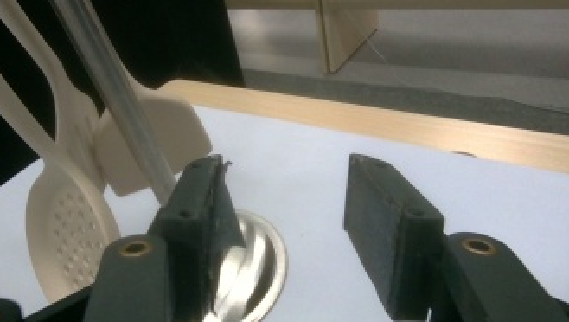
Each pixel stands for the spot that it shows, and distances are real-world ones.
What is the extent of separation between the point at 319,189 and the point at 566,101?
1.462 meters

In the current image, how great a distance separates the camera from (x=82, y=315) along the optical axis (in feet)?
0.205

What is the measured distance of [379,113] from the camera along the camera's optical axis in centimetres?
51.4

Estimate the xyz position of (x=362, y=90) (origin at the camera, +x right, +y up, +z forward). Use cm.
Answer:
(35.1, 32.1, 175.3)

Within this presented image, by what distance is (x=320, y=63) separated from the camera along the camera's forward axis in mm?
2011

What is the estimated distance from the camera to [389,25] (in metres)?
2.210

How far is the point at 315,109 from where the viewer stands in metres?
0.547

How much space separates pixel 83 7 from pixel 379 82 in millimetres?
1706

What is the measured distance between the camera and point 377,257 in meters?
0.082

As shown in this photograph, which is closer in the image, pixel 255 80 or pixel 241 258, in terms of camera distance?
pixel 241 258

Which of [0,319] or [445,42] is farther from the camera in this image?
[445,42]

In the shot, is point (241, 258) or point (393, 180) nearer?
point (393, 180)

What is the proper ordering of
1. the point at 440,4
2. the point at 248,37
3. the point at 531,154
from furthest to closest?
the point at 248,37 > the point at 440,4 > the point at 531,154

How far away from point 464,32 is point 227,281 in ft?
6.827

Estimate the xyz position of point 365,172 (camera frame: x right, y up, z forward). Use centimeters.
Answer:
(1.8, -0.3, 8.7)

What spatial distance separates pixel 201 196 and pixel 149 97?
0.716 feet

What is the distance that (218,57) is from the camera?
1455mm

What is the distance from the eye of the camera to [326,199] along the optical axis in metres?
0.387

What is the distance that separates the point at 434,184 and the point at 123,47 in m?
1.150

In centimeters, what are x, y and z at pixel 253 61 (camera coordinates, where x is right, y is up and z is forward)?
(-18.7, 58.8, 221.2)

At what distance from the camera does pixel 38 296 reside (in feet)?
1.136

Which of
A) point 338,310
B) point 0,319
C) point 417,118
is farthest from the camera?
point 417,118

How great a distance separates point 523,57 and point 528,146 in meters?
1.581
